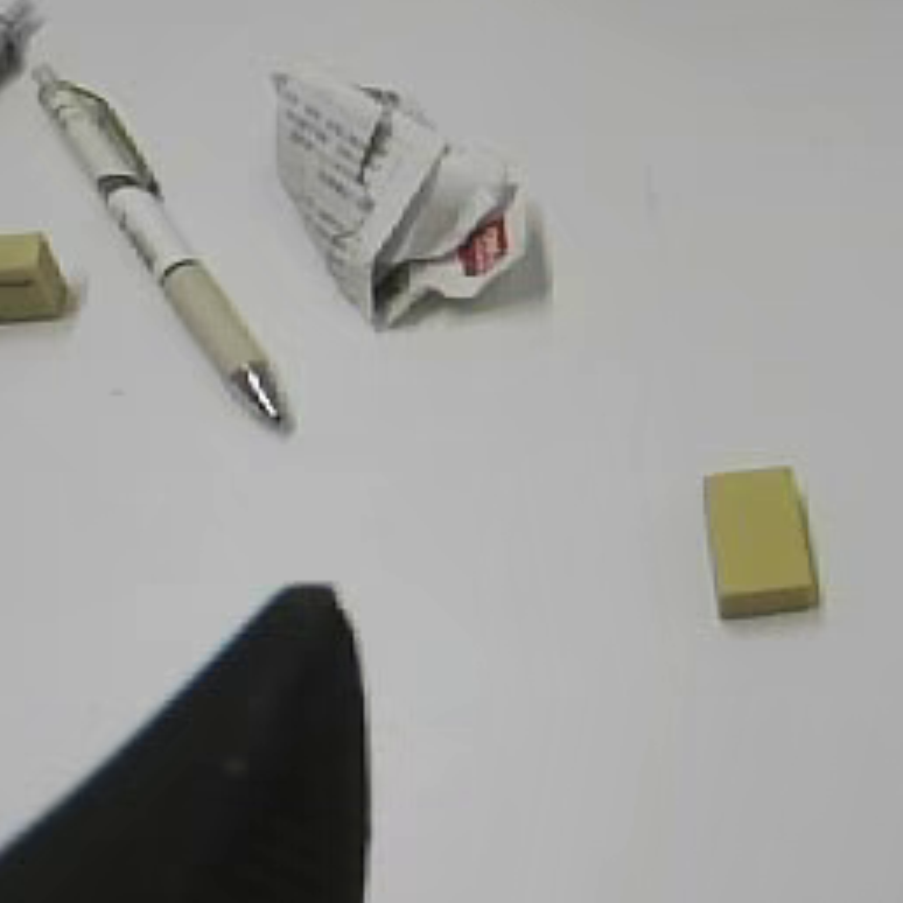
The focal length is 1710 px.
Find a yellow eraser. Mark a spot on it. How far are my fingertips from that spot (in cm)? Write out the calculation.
Where the fingertips would meet: pixel (687, 711), depth ≈ 12.1 cm
Yellow eraser: pixel (754, 512), depth ≈ 38.2 cm
Ahead = object depth - fingertip depth = 38.2 - 12.1 = 26.1 cm
Right of the fingertips ≈ 1.2 cm
Down from the fingertips ≈ 1.1 cm
Total distance = √(ahead² + right² + down²) = √(26.1² + 1.2² + 1.1²) = 26.2 cm
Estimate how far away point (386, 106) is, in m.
0.436
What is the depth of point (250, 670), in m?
0.102
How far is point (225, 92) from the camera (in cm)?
48.3
